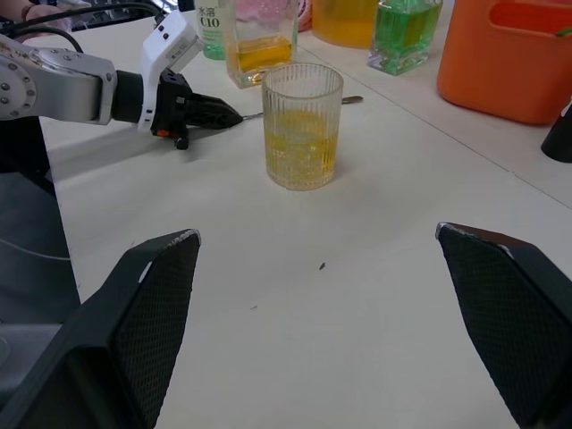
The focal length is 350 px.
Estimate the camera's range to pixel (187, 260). 9.0 cm
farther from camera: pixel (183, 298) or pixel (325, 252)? pixel (325, 252)
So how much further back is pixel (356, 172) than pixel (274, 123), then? 5.4 cm
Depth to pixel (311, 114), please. 28.7 cm
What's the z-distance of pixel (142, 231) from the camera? 29.7 cm
